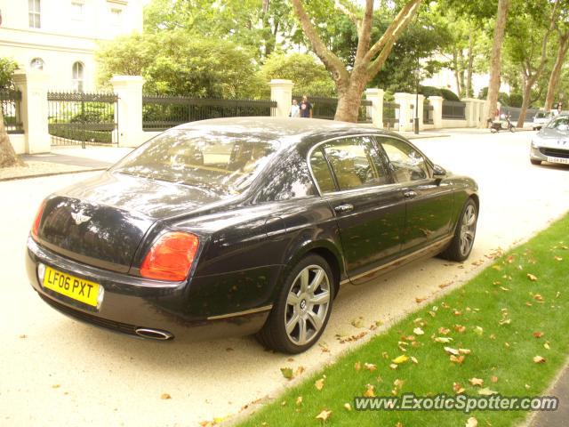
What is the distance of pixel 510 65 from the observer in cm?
7188

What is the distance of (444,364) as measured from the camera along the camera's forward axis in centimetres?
412

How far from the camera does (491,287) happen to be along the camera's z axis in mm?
5871

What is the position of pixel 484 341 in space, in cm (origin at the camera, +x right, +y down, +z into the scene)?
(147, 93, 454)

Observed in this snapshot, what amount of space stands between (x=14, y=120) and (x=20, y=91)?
34.0 inches

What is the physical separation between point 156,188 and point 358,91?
2143cm

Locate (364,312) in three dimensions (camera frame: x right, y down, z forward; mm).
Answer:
(689, 849, 5312)

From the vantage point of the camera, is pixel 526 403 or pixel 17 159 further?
pixel 17 159

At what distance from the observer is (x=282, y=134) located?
4723 millimetres

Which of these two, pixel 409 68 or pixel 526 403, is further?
pixel 409 68

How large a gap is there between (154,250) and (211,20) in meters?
44.5

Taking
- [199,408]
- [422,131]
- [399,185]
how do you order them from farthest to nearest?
[422,131] > [399,185] > [199,408]

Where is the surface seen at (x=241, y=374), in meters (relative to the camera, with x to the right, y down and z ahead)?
(-0.28, 1.04, 4.02)

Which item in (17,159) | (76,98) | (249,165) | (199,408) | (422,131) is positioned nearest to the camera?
(199,408)

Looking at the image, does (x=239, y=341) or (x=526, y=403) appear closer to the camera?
(x=526, y=403)

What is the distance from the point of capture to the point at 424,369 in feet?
13.2

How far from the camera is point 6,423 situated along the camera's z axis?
3.28 meters

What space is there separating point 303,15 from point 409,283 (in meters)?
19.5

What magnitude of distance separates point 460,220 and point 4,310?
4.54m

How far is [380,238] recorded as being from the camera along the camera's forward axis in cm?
509

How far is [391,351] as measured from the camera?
4.28m

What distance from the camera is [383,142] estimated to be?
558 centimetres

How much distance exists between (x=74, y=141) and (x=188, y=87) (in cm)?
527
